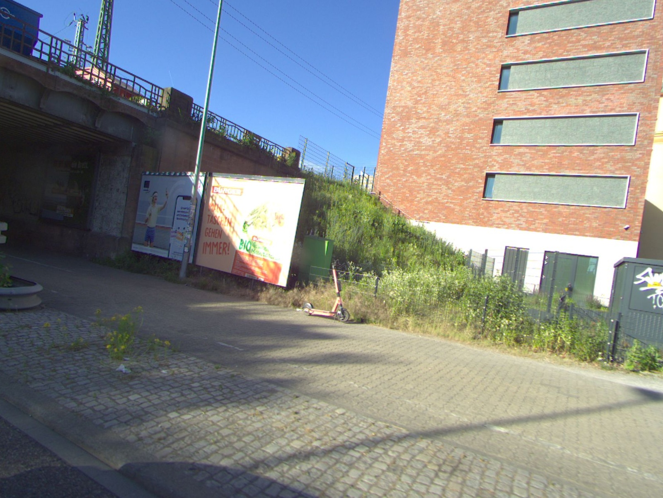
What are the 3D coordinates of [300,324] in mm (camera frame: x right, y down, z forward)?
(-592, 1395, 7836)

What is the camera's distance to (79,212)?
53.3 ft

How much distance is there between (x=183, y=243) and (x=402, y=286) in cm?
694

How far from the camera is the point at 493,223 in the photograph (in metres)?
22.9

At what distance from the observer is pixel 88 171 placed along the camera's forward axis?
53.0ft

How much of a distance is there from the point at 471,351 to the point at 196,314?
4999mm

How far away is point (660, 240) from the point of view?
61.2m

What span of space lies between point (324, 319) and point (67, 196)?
13648 mm

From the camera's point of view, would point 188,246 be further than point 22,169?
No

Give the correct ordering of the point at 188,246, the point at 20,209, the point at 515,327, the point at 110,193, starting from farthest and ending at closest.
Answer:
the point at 20,209
the point at 110,193
the point at 188,246
the point at 515,327

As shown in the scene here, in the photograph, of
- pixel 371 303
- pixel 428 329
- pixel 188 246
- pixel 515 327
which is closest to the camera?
pixel 515 327

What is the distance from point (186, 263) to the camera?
39.7 ft

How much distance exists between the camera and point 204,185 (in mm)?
12520

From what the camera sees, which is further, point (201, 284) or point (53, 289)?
point (201, 284)

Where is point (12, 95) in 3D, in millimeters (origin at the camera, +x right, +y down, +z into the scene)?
(-9031, -4169, 12056)

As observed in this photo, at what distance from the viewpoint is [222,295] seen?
11005 millimetres

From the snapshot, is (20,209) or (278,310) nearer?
(278,310)

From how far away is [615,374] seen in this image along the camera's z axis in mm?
6600

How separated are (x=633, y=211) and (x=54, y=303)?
23179mm

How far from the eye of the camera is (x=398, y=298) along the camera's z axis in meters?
9.47

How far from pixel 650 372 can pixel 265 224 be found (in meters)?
8.83

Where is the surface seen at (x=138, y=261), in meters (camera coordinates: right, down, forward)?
(-6.77, 0.42, 14.60)

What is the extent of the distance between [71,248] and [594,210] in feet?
78.3
